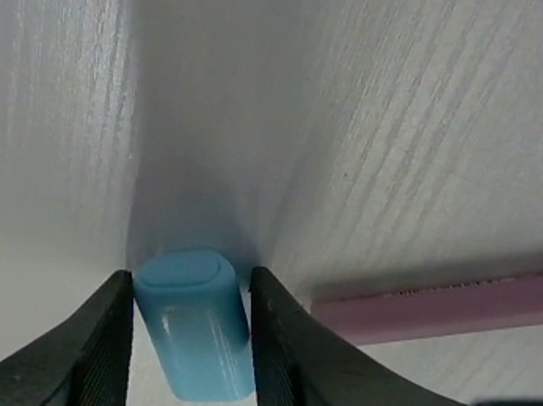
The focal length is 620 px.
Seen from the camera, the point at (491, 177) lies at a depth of 13.3 cm.
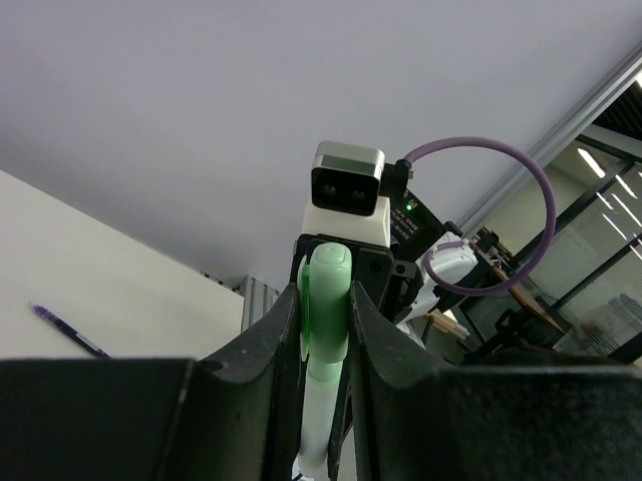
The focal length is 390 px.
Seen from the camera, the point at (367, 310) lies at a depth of 11.4 cm.
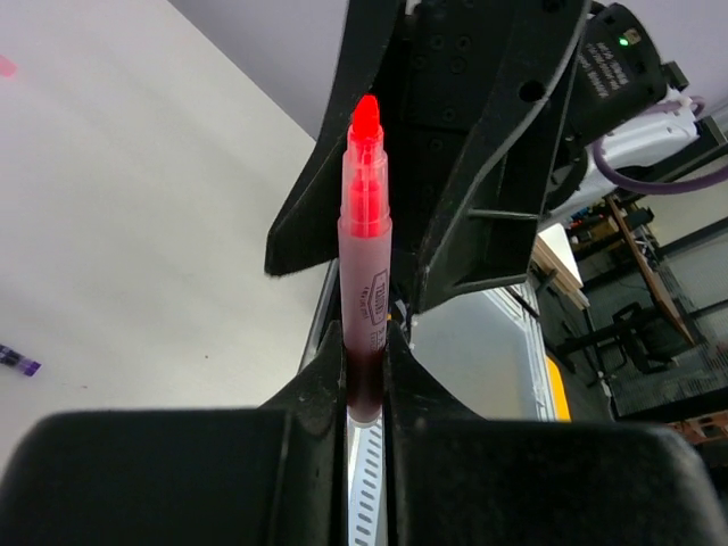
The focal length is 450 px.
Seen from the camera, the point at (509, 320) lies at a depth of 93.6 cm.
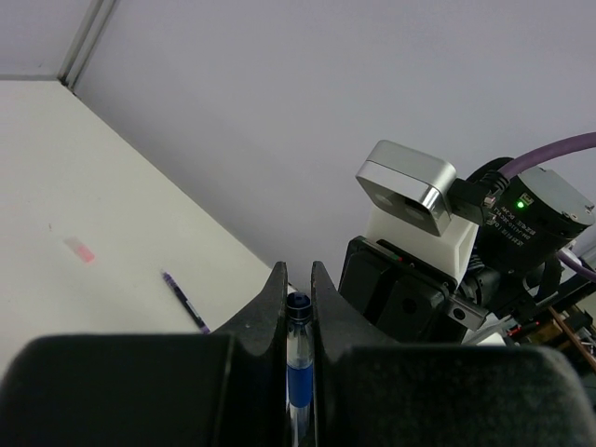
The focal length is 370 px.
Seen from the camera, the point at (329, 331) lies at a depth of 8.2 cm.
